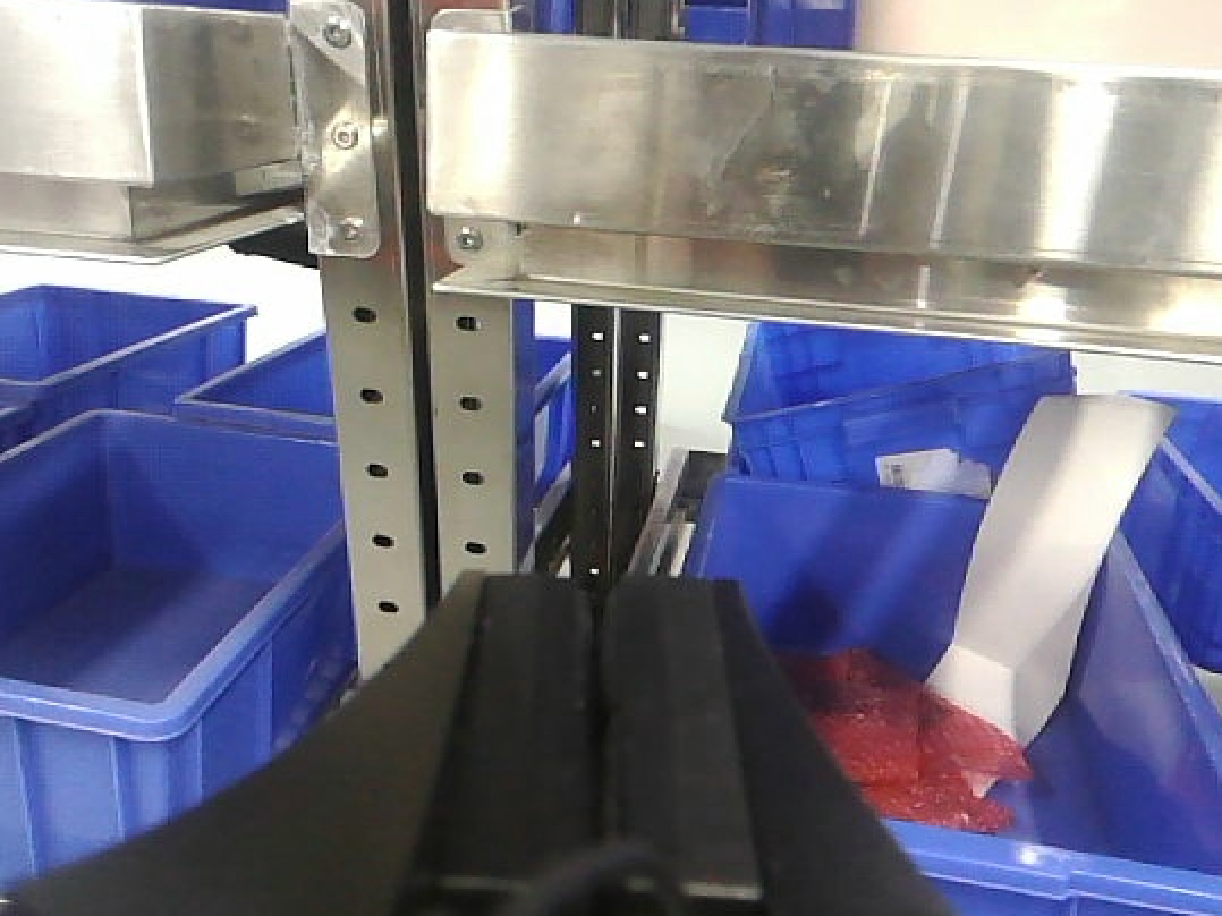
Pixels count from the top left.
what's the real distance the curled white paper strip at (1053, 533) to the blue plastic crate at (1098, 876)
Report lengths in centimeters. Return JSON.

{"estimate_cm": 35.0}

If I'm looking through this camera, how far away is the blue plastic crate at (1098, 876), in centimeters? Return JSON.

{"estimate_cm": 58.8}

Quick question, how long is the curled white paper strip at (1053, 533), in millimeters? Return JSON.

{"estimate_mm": 277}

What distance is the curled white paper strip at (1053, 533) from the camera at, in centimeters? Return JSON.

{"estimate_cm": 88.8}

